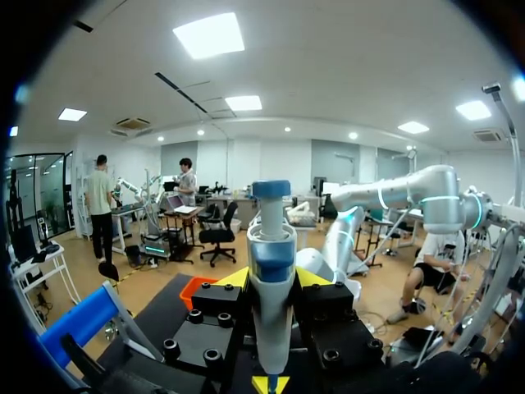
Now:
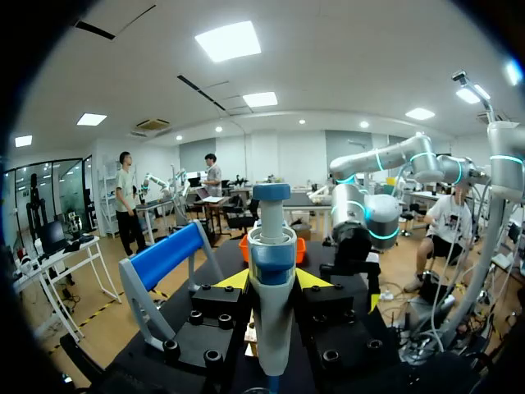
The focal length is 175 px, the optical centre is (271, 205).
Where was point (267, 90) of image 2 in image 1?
[250, 94]
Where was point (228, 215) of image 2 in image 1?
[204, 224]
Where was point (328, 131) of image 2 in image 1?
[314, 141]
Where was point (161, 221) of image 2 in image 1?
[136, 226]
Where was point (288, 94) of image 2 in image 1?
[273, 99]
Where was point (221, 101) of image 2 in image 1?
[202, 103]
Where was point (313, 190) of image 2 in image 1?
[293, 204]
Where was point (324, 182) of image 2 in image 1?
[306, 193]
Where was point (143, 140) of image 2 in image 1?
[123, 139]
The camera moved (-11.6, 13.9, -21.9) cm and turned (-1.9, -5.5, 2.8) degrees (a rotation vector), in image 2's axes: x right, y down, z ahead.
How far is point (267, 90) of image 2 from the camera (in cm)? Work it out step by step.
In image 1: (250, 94)
Lens distortion: too large to triangulate
Depth ≈ 260.3 cm
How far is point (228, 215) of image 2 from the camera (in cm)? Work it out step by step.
In image 1: (204, 224)
Lens distortion: small
Without the rotation = (204, 224) rotated by (1.9, 5.5, -2.8) degrees = (224, 220)
Shift in y = 220 - 215 = 5 px, too small to triangulate
Depth ≈ 417.1 cm
